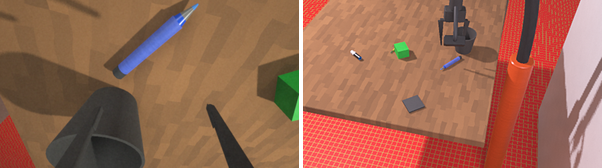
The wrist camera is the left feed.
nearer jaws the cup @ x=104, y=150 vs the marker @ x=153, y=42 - the marker
